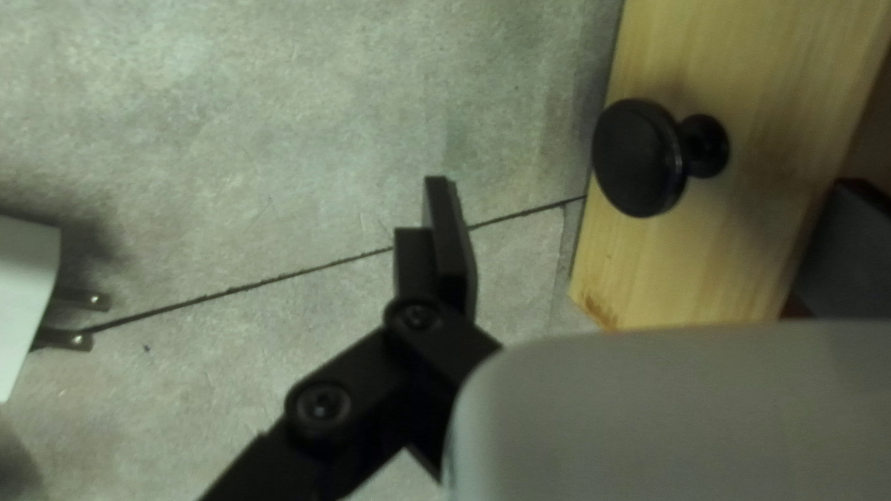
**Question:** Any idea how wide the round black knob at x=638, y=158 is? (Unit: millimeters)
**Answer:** Best guess: 33 millimeters.

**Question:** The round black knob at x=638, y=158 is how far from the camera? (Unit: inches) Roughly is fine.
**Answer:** Close to 7 inches.

